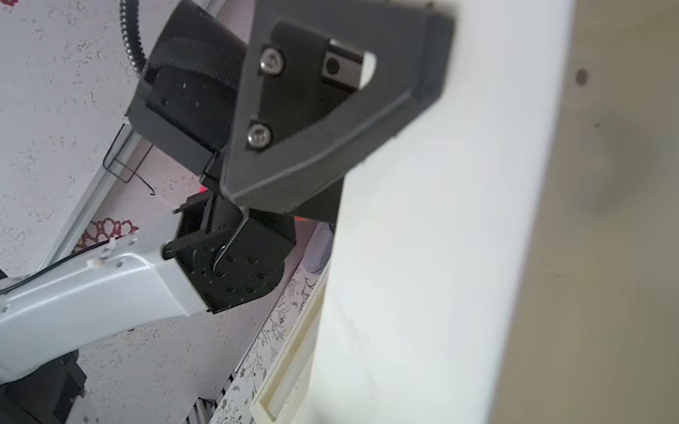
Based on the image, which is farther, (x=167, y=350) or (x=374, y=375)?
(x=167, y=350)

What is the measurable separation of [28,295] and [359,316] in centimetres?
30.5

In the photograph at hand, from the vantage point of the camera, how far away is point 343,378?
0.284 feet

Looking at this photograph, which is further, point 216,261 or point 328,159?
point 216,261

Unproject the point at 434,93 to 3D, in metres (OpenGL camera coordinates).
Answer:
(0.016, 0.018, -0.072)

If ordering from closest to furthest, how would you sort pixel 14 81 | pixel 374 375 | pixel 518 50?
pixel 518 50 < pixel 374 375 < pixel 14 81

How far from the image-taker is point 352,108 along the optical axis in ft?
0.28

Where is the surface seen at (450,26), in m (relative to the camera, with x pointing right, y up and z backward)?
(0.018, 0.028, -0.071)

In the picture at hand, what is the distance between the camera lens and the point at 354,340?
0.09 meters

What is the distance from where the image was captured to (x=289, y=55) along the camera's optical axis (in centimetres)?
12.0

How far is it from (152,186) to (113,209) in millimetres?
80

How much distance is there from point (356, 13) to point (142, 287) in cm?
25.1

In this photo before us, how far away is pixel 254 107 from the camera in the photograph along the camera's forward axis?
0.391ft

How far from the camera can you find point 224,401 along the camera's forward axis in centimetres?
71.1

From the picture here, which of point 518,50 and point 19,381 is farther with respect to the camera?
point 19,381

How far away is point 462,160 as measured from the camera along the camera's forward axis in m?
0.06

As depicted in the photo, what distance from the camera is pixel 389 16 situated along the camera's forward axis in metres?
0.08

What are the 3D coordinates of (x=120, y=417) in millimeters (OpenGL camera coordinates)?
(-441, -385, -732)

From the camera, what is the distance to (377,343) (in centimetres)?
7.8

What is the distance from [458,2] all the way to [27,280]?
350 millimetres

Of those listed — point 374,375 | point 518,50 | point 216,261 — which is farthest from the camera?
point 216,261

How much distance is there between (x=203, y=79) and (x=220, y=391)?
2.506 ft

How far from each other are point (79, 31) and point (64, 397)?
22.83 inches
